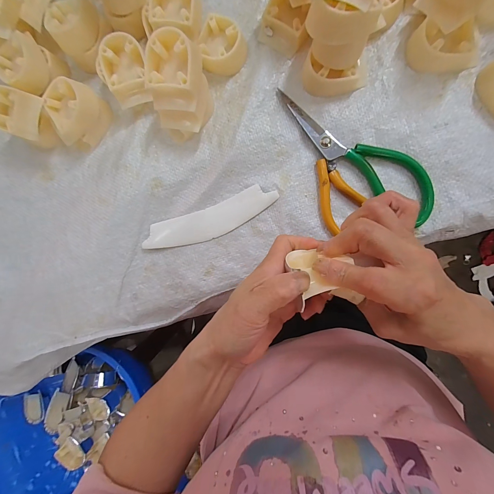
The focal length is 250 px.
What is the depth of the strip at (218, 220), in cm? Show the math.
Endpoints: (141, 247), (279, 194)
Actual size ≈ 16.3 cm
Size in pixels = √((279 - 141)² + (247 - 194)²) = 148 px
Depth = focal length × actual size / size in pixels = 250 × 16.3 / 148 = 27.5 cm
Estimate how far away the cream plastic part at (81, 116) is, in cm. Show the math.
Endpoints: (47, 87), (101, 139)
Actual size ≈ 8.3 cm
Size in pixels = √((101 - 47)² + (139 - 87)²) = 75 px
Depth = focal length × actual size / size in pixels = 250 × 8.3 / 75 = 27.7 cm
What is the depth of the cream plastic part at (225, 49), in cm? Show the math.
Endpoints: (221, 15), (222, 76)
Actual size ≈ 6.4 cm
Size in pixels = √((222 - 221)² + (76 - 15)²) = 61 px
Depth = focal length × actual size / size in pixels = 250 × 6.4 / 61 = 26.2 cm
